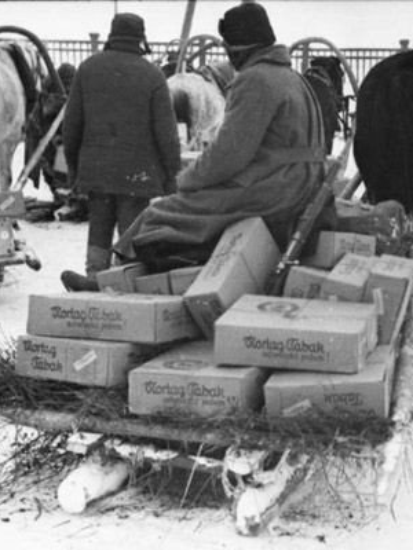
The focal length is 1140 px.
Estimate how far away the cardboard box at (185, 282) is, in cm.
461.7
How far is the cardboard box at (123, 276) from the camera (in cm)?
473.8
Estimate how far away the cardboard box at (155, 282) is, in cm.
467.6
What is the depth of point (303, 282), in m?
4.516
